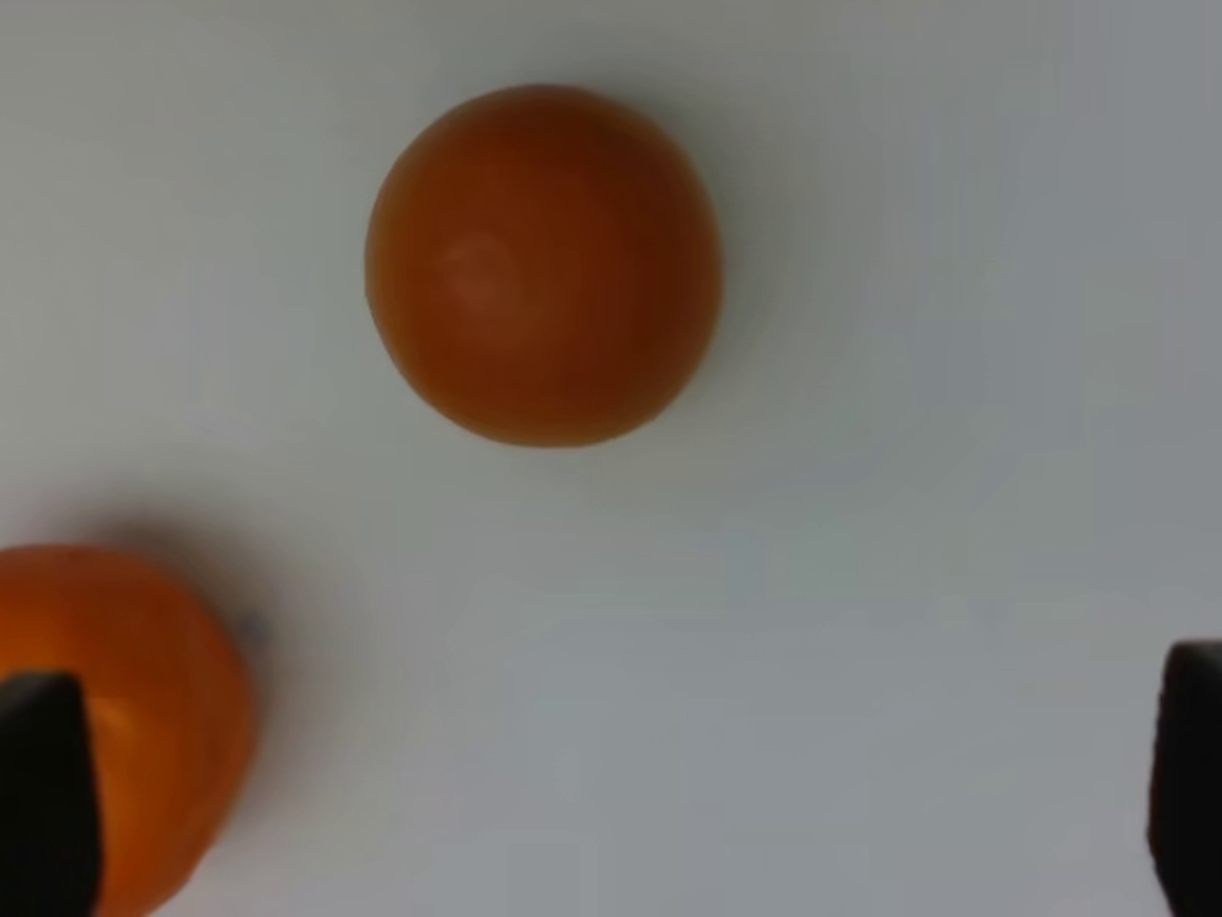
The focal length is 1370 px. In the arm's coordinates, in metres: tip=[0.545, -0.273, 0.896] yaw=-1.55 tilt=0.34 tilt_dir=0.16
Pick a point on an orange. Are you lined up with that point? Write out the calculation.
Orange: pixel (546, 249)
Going straight down, the gripper lands at: (636, 481)
Offset right in the picture ≈ -0.014 m
Offset up in the picture ≈ 0.045 m
Picture right, in the arm's axes = (cos(yaw), sin(yaw)) = (cos(-1.55), sin(-1.55)) = (0.021, -1.000)
Picture up, in the arm's axes = (-sin(yaw), cos(yaw)) = (1.000, 0.021)
Move = offset right × picture right + offset up × picture up = -0.014 × (0.021, -1.000) + 0.045 × (1.000, 0.021) = (0.045, 0.015) m
Goal = tip + move = (0.545, -0.273) + (0.045, 0.015) = (0.590, -0.258) m
Length of the move = √(0.045² + 0.015²) = 0.047 m
Lined up (within 0.02 m)? 0.047 ≥ 0.02, so no
